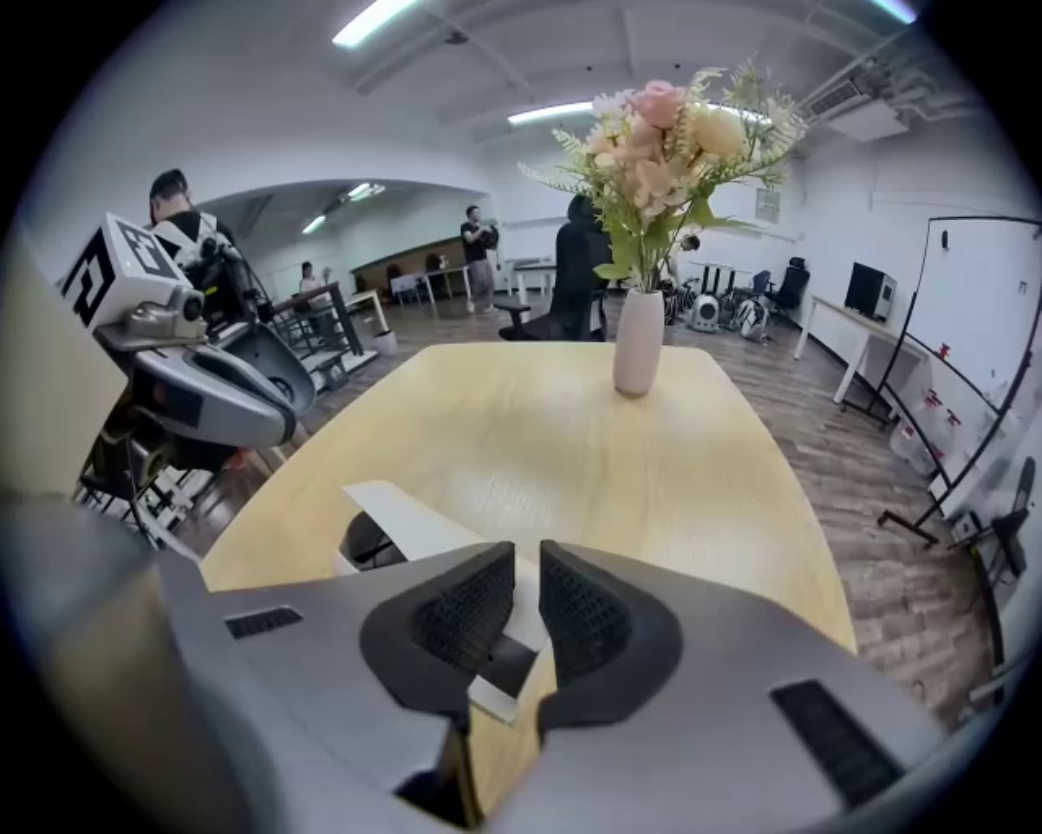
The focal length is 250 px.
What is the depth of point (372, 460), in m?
0.27
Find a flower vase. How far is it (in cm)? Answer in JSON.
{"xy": [642, 326], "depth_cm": 25.7}
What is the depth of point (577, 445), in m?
0.26
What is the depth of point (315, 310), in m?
2.32
